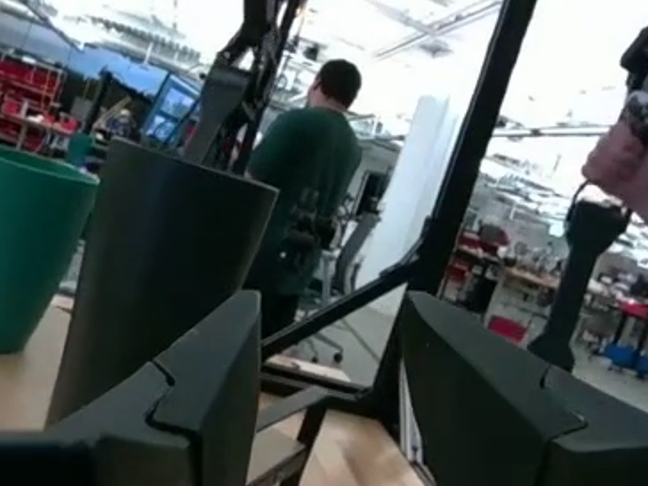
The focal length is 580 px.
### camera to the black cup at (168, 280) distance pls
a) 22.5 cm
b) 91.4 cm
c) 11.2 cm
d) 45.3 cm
a)

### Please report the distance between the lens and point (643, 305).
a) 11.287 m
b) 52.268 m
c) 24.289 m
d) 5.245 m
d)

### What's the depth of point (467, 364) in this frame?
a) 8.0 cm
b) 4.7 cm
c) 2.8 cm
a)

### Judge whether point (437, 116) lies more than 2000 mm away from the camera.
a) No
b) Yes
b)

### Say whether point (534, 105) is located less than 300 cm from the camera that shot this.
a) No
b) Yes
a)

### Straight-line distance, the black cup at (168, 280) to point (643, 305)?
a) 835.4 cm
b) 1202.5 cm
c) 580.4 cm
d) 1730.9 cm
c)

